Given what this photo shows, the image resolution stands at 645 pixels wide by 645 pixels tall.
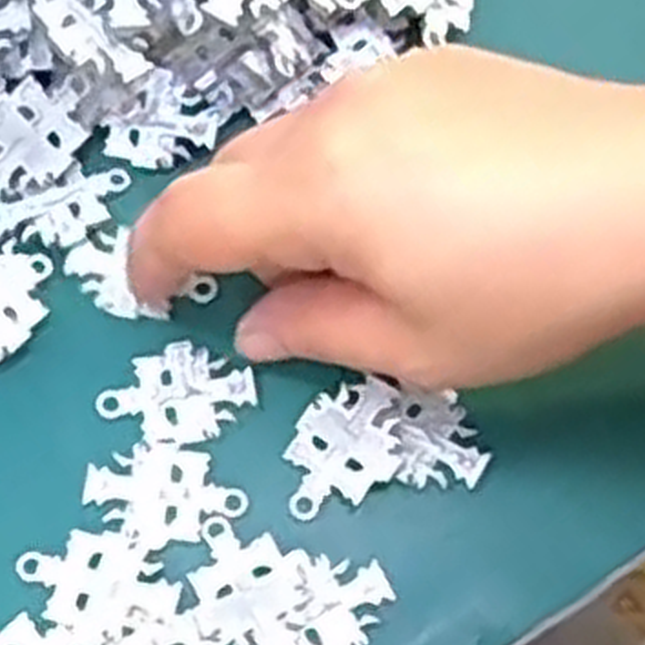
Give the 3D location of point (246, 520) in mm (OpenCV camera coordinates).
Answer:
(-18, 47, 293)

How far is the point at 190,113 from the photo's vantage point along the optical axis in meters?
0.323

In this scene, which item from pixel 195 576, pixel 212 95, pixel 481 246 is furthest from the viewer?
pixel 212 95

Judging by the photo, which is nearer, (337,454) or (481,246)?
(481,246)

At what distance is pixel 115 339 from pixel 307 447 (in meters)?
0.055

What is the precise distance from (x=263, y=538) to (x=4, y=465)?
65 millimetres

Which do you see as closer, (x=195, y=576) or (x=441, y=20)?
(x=195, y=576)

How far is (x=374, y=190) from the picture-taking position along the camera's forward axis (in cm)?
24.4

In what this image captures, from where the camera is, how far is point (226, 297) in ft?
1.025

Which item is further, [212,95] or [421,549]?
[212,95]

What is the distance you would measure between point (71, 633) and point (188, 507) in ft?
0.131

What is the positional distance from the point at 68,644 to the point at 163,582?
1.01 inches

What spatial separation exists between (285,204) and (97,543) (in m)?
0.095

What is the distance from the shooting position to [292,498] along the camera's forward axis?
296 mm

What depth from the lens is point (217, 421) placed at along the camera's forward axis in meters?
0.301

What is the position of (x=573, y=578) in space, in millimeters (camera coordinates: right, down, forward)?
(59, 60, 296)

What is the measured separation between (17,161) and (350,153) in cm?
10.5

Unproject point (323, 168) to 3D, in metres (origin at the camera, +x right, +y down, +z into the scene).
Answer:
(0.000, -0.031, 0.246)

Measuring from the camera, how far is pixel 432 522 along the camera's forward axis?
29.8 cm

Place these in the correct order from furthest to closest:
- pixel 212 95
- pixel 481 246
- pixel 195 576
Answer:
pixel 212 95
pixel 195 576
pixel 481 246

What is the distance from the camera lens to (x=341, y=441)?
30.0 cm

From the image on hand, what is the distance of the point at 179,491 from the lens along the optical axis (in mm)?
294

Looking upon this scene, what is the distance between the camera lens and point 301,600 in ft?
0.929
